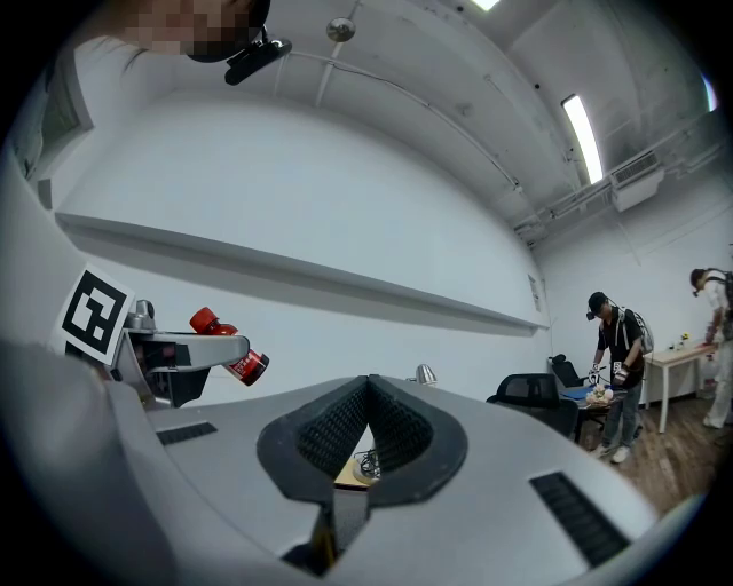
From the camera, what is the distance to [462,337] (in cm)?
119.5

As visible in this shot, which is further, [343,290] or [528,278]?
[528,278]

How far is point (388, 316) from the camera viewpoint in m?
0.96

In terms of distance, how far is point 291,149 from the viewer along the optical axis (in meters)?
0.83

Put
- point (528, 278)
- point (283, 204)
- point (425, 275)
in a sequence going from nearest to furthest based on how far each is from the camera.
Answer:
point (283, 204) → point (425, 275) → point (528, 278)

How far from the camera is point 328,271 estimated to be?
76.1 centimetres

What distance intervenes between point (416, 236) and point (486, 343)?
44.45 inches

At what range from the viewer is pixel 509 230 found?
2119mm

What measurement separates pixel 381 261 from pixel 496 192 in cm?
222.6

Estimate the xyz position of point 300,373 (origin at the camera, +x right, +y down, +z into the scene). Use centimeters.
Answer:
(-30.1, 35.9, 69.1)

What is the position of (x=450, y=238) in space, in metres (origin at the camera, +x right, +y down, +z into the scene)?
(0.615, -0.406, 1.208)

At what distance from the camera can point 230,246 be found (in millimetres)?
583

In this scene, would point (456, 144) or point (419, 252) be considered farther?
point (456, 144)

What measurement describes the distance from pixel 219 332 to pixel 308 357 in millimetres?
623

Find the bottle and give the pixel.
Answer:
[247,366]

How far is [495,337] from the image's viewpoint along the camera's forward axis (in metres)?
1.42

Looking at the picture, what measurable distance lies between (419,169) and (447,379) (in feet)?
5.72

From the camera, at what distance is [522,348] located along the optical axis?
1688 mm
